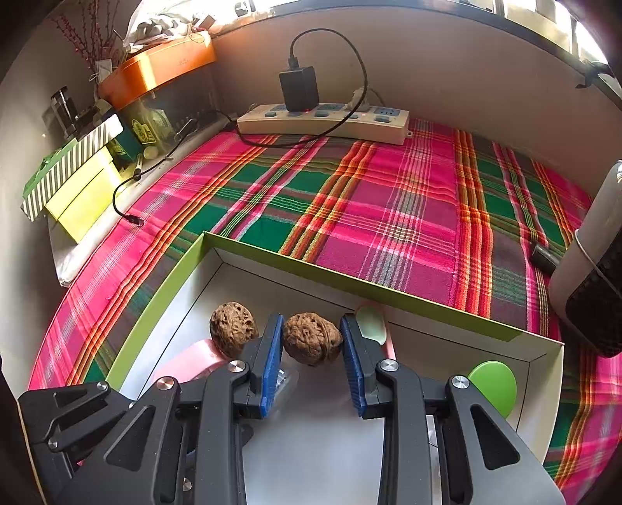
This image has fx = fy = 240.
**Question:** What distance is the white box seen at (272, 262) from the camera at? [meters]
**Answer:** 0.140 m

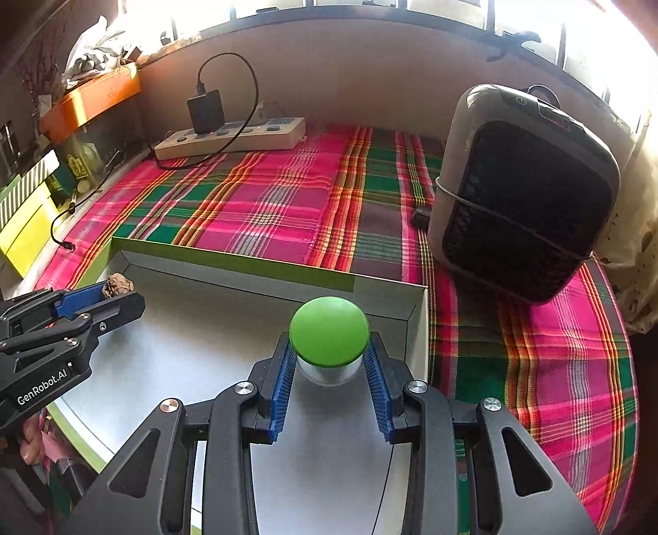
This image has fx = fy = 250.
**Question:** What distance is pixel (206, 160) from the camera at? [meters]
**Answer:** 0.300 m

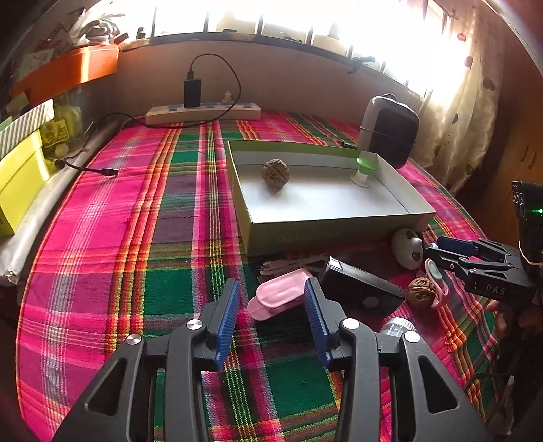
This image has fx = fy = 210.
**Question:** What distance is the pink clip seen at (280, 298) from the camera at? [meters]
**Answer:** 0.119 m

